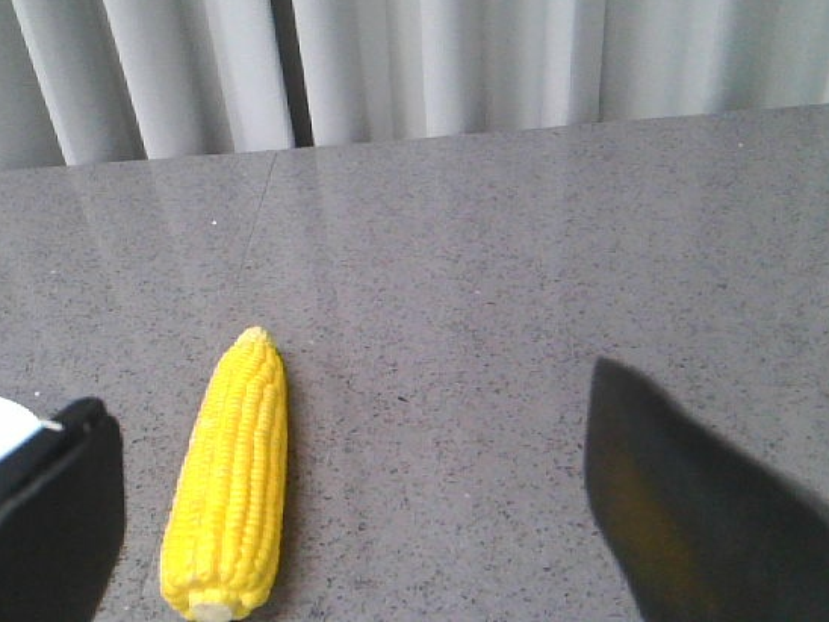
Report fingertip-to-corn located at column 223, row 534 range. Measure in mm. 230 millimeters
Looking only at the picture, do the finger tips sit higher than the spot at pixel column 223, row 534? yes
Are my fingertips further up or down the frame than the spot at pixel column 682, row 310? down
